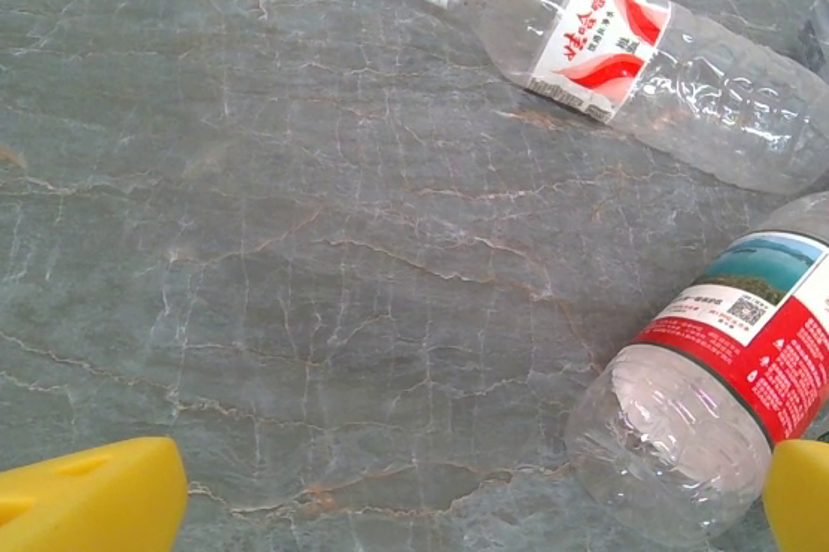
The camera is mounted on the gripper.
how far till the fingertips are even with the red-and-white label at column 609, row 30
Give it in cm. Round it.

I'd say 22cm.

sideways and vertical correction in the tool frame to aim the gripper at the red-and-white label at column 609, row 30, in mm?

Move the gripper 61mm right and 46mm up.

